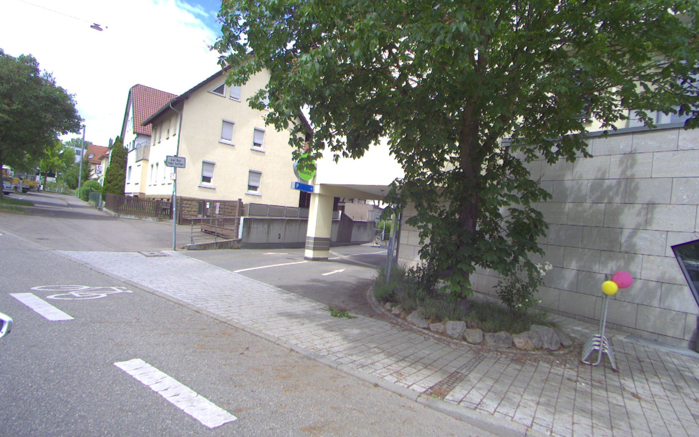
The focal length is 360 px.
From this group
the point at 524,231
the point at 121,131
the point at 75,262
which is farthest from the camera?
the point at 121,131

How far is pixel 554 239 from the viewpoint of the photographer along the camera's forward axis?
8842 mm

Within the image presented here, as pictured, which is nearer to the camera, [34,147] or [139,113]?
[34,147]

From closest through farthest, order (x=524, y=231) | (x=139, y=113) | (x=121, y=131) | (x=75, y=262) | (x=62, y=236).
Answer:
(x=524, y=231), (x=75, y=262), (x=62, y=236), (x=139, y=113), (x=121, y=131)

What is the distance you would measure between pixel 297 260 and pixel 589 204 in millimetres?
9215

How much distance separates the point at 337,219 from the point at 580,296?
18.4m

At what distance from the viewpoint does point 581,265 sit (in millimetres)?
8350

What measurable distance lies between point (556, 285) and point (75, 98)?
22.9 meters

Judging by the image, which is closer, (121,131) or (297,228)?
(297,228)

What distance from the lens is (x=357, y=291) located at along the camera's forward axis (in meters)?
8.82

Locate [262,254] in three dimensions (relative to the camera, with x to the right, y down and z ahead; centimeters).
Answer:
(-334, 134, 1376)

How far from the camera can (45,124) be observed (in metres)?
17.7

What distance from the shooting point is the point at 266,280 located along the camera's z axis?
28.9 feet

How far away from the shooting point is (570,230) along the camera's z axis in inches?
338

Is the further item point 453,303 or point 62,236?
point 62,236

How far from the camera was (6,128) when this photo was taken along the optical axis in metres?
16.7

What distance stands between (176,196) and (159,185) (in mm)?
5135

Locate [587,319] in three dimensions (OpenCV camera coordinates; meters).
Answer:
(5.40, 2.21, 8.12)

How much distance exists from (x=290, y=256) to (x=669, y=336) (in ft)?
38.8

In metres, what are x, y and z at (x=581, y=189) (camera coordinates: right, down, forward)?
(5.44, -0.64, 8.48)

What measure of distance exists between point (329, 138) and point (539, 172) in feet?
19.3

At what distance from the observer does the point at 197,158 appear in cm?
2384

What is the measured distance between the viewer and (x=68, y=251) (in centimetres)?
930
